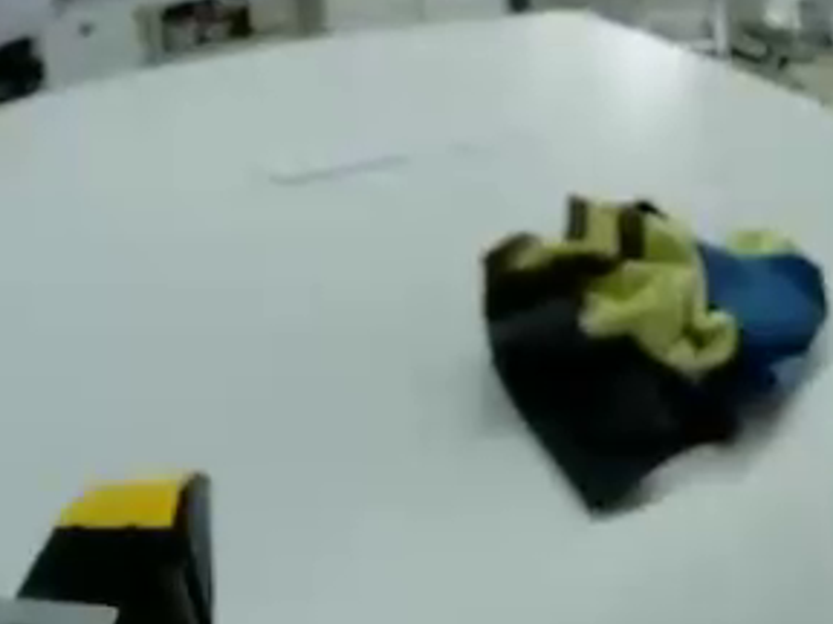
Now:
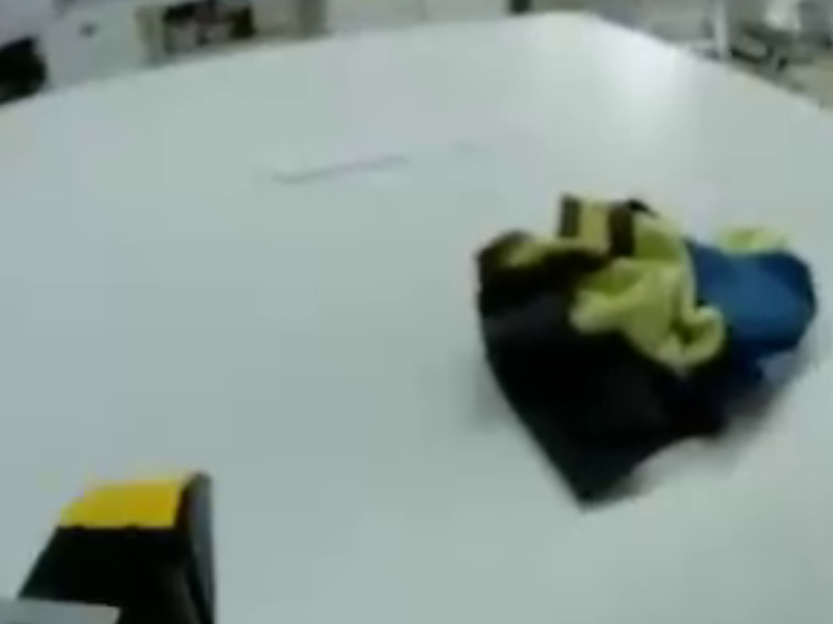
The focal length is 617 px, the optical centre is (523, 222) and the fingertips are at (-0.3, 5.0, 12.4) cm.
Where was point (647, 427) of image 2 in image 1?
[657, 434]
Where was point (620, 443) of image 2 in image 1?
[630, 450]
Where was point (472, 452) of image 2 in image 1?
[477, 458]
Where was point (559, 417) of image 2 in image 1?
[567, 423]
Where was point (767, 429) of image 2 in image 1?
[779, 434]
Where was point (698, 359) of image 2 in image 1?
[710, 364]
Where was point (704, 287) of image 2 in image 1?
[715, 291]
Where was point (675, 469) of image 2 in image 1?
[686, 477]
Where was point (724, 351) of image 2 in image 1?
[737, 355]
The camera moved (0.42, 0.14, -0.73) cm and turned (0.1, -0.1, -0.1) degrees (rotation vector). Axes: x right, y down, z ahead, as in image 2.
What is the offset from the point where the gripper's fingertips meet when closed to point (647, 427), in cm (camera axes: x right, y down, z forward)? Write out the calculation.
In image 1: (657, 434)
Lens distortion: too large to triangulate
Depth ≈ 28.6 cm
Right of the camera ≈ 6.1 cm
Down from the camera ≈ 10.1 cm
Offset = (right, down, depth) - fingertips = (6.1, 10.1, 28.6) - (-0.3, 5.0, 12.4) = (6.4, 5.1, 16.2) cm
Is that point where the fingertips would close? no
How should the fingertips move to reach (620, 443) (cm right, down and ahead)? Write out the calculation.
In image 1: (630, 450)
Lens distortion: too large to triangulate
Depth ≈ 28.6 cm
Right of the camera ≈ 4.7 cm
Down from the camera ≈ 10.9 cm
Offset = (right, down, depth) - fingertips = (4.7, 10.9, 28.6) - (-0.3, 5.0, 12.4) = (5.0, 5.9, 16.2) cm
Is that point where the fingertips would close? no
